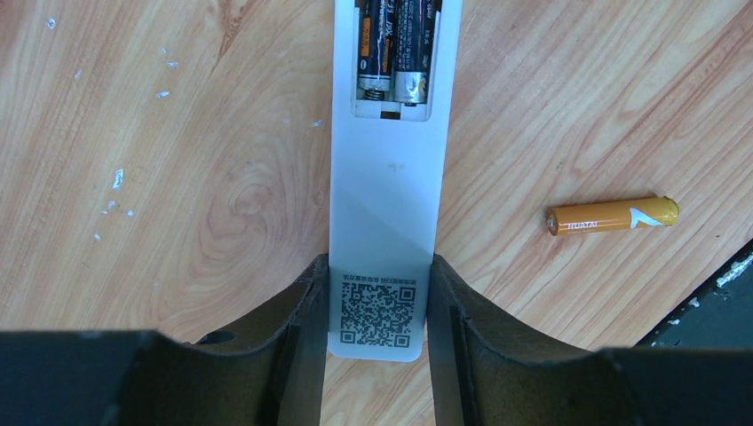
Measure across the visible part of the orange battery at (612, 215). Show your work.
Actual span ≈ 4.5 cm
Opposite edges: (547, 222), (678, 210)
Apparent span = sqrt((678 - 547)^2 + (222 - 210)^2) = 132 px
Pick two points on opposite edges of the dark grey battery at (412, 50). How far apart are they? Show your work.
Actual span ≈ 1.0 cm
Opposite edges: (395, 50), (430, 52)
Apparent span = sqrt((430 - 395)^2 + (52 - 50)^2) = 35 px
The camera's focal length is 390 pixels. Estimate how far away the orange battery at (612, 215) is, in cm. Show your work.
Depth = focal length * actual span / apparent span = 390 * 4.5 / 132 = 13.3 cm
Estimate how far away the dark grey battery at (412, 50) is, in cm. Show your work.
Depth = focal length * actual span / apparent span = 390 * 1.0 / 35 = 11.1 cm
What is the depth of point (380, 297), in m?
0.132
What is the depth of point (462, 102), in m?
0.132
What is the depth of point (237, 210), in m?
0.146
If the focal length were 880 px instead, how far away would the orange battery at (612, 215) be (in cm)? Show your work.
Depth = focal length * actual span / apparent span = 880 * 4.5 / 132 = 30.0 cm
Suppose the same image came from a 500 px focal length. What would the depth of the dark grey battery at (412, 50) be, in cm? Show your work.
Depth = focal length * actual span / apparent span = 500 * 1.0 / 35 = 14.3 cm
